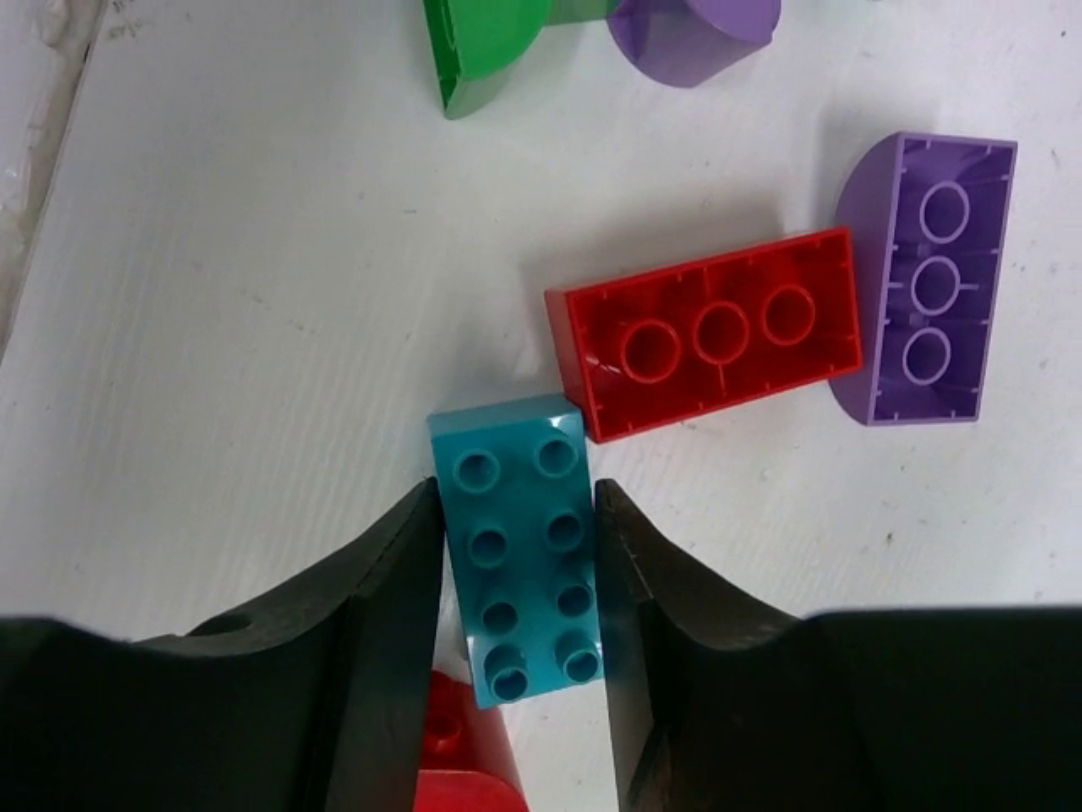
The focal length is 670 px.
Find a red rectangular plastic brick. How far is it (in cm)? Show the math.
Pixel: (710, 334)
Opposite edges: (561, 371), (856, 304)
Size in the image = √((856 − 561)² + (371 − 304)²) = 303 px
Real size ≈ 6.6 cm
Distance = focal length × real size / size in the image = 670 × 6.6 / 303 = 14.6 cm
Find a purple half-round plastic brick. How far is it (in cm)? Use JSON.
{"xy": [922, 279], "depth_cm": 15.6}
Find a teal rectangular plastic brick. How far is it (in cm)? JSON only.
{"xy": [518, 545], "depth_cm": 14.0}
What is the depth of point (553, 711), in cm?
17.3
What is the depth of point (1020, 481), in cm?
19.5
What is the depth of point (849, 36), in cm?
15.6
